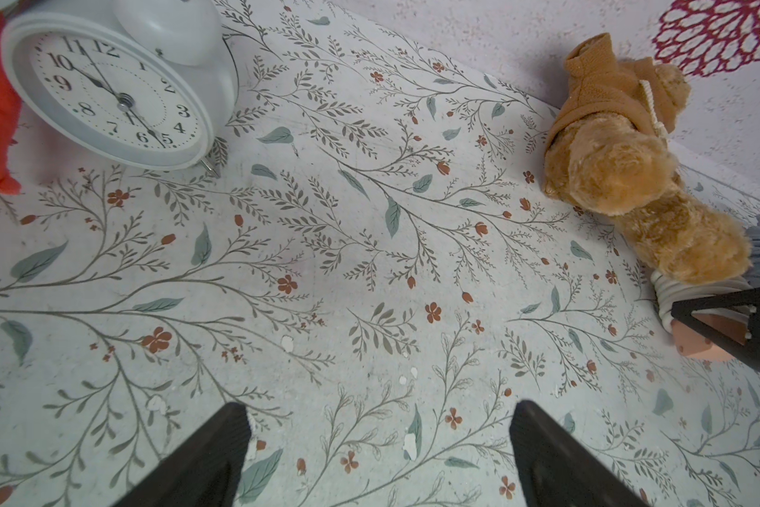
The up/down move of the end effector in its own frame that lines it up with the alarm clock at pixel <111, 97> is 77 mm up.
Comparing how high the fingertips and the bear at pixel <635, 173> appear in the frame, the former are lower.
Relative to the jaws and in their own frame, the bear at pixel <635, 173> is 202 mm to the right, 22 mm up and 184 mm forward.
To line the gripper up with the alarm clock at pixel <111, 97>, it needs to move 174 mm to the left.
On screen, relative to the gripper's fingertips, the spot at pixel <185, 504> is lower.
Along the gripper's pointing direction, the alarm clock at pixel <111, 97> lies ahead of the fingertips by 151 mm.
